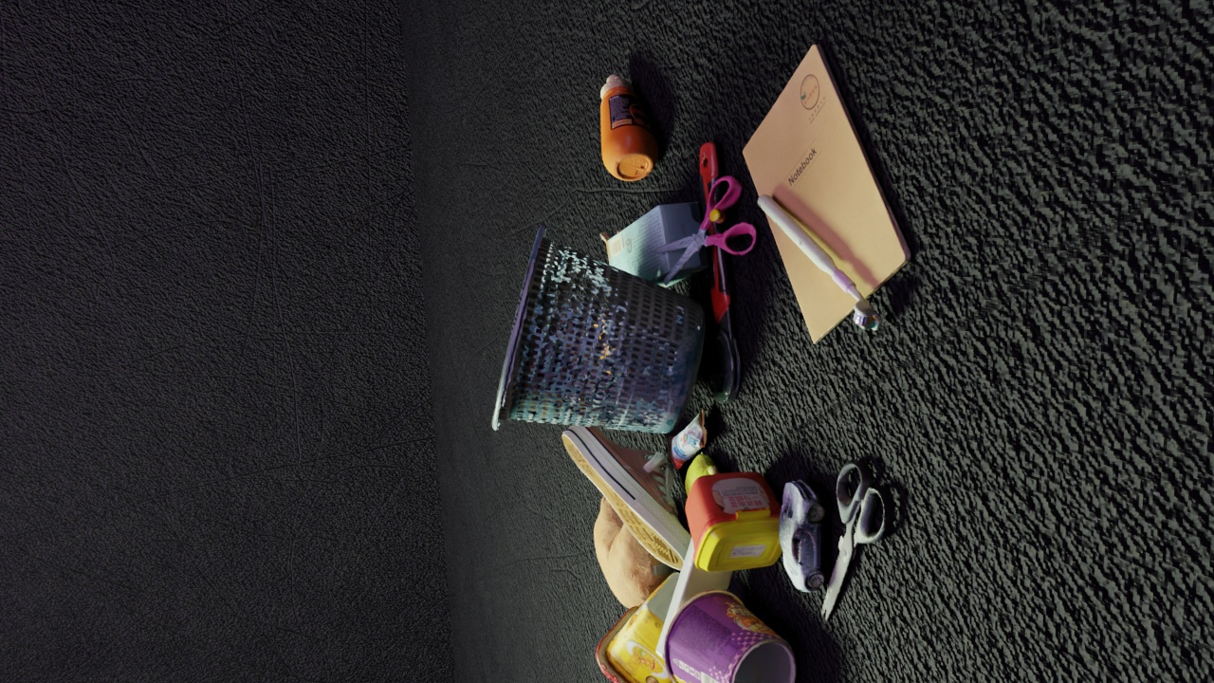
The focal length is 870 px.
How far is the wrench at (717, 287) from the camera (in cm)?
90.7
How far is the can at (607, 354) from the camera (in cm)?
112.3
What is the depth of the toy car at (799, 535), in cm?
79.1
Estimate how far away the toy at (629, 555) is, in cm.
117.8
